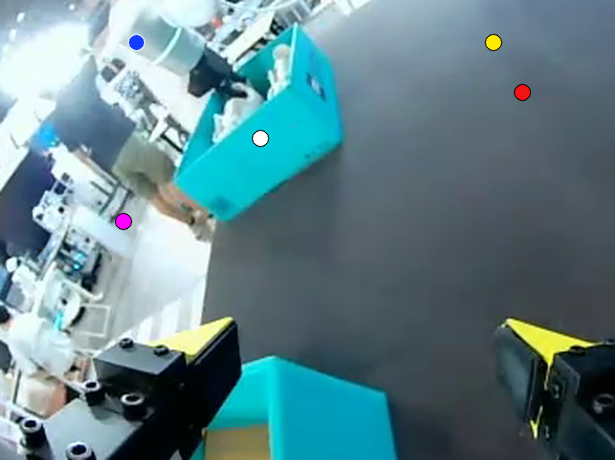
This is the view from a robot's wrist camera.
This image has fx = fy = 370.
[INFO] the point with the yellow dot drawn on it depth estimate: 46.5 cm.
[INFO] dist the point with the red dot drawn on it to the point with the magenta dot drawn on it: 559.7 cm.
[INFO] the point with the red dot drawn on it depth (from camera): 38.1 cm.
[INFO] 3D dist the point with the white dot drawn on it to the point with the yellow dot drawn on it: 41.4 cm.
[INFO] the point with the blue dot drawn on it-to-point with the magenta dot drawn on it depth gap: 446.4 cm.
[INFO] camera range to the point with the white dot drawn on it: 58.7 cm.
